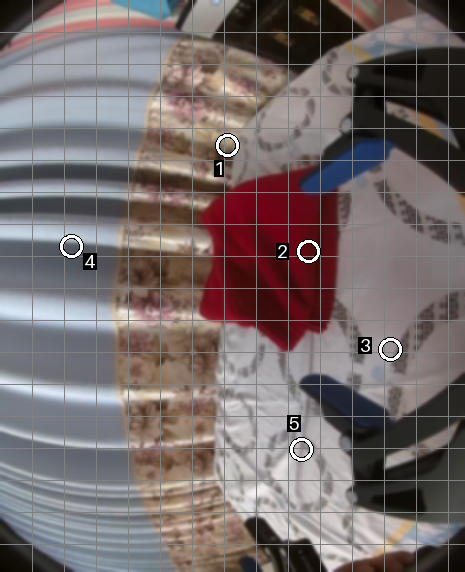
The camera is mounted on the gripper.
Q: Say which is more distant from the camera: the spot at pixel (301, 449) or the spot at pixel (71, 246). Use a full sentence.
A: When the spot at pixel (301, 449) and the spot at pixel (71, 246) are compared by camera distance, the farther is the spot at pixel (71, 246).
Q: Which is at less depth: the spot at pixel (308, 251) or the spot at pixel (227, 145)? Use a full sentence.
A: Weighing the spot at pixel (308, 251) against the spot at pixel (227, 145) for camera distance, the nearer is the spot at pixel (308, 251).
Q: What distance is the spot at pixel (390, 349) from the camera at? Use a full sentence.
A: The range from the camera to the spot at pixel (390, 349) is 164 millimetres.
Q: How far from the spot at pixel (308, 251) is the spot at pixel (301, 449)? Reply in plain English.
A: Straight-line distance, the spot at pixel (301, 449) to the spot at pixel (308, 251): 273 millimetres.
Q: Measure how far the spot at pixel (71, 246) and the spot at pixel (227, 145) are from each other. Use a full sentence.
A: Measured point to point, the spot at pixel (71, 246) and the spot at pixel (227, 145) are 553 millimetres apart.
